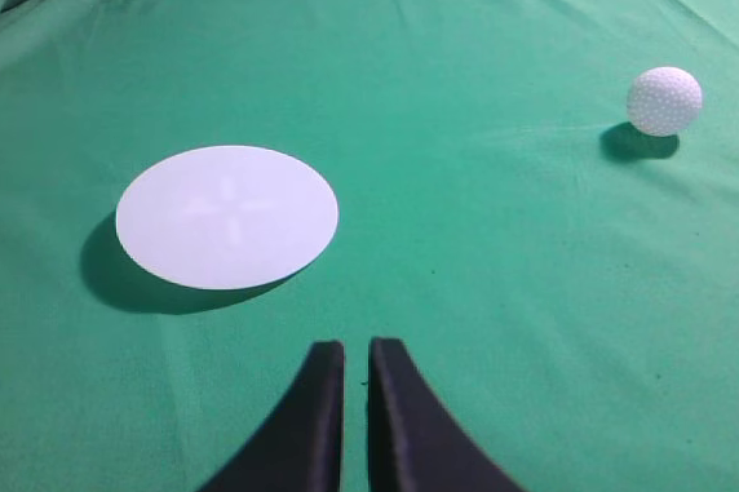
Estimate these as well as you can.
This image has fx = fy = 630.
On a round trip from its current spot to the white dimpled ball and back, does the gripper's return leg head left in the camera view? yes
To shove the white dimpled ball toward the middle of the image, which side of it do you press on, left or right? right
